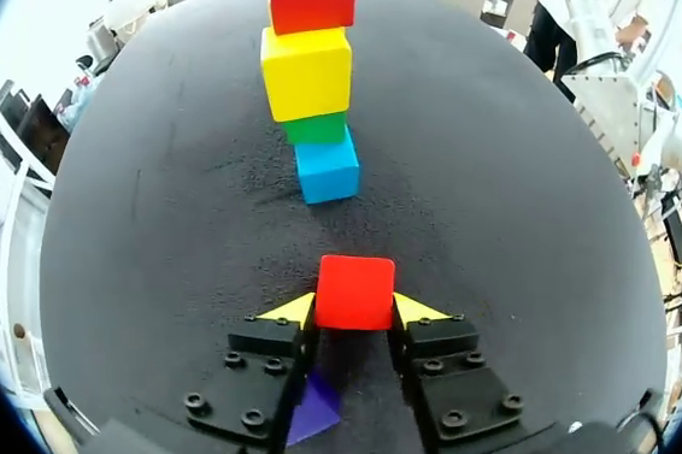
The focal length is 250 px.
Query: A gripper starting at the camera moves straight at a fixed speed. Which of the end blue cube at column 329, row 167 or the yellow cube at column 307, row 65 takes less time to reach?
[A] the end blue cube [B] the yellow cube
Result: B
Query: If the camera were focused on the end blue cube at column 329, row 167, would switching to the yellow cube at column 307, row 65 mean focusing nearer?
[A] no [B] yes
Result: B
